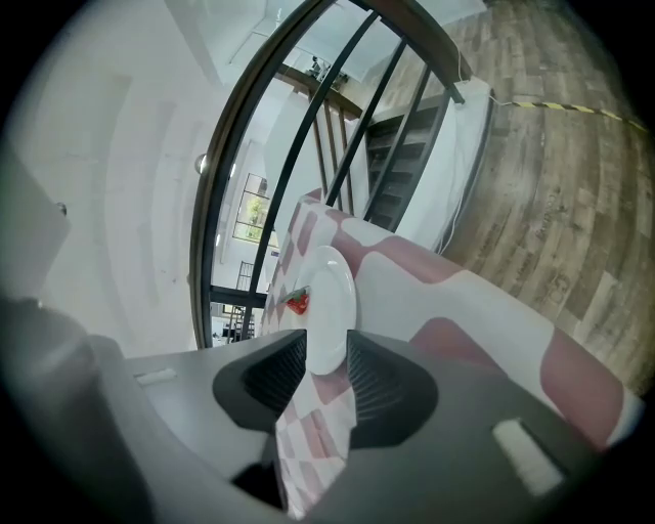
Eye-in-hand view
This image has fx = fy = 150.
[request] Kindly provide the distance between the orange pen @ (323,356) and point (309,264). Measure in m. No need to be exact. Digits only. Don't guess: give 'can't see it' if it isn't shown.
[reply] can't see it
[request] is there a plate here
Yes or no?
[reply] yes
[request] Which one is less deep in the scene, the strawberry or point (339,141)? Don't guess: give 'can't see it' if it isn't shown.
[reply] strawberry
